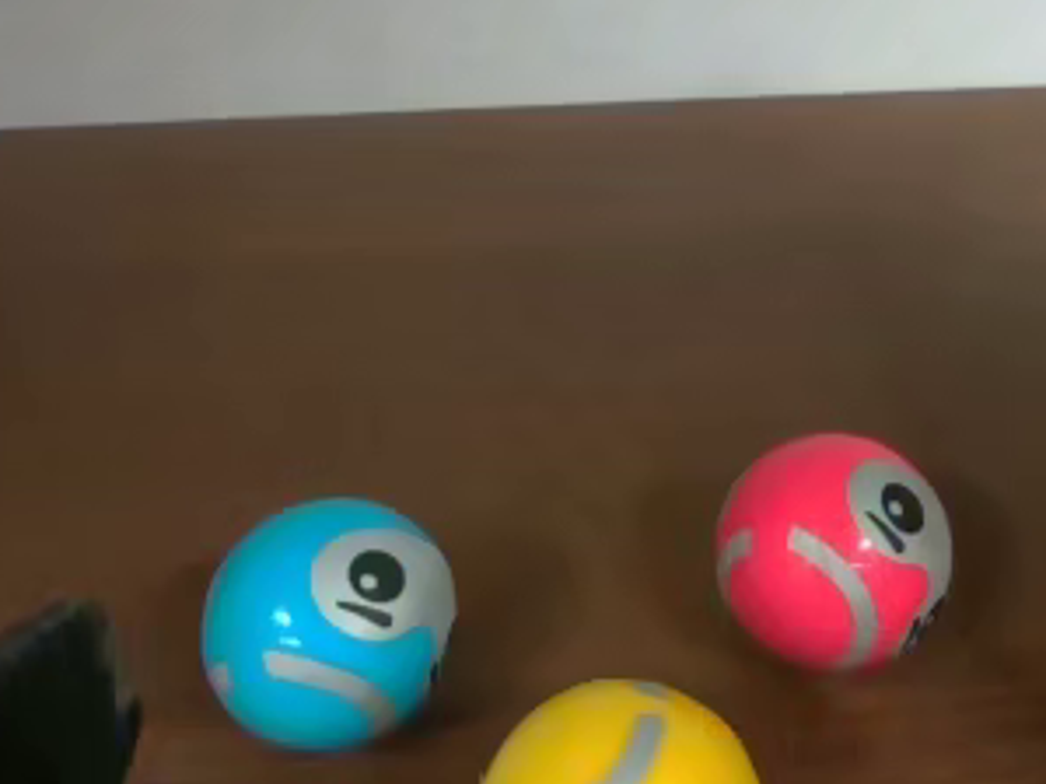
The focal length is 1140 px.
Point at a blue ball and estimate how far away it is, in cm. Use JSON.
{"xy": [330, 614], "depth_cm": 25.1}
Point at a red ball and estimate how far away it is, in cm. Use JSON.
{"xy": [834, 544], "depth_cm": 26.8}
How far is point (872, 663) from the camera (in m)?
0.278
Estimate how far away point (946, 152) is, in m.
0.561
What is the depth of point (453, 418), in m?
0.396
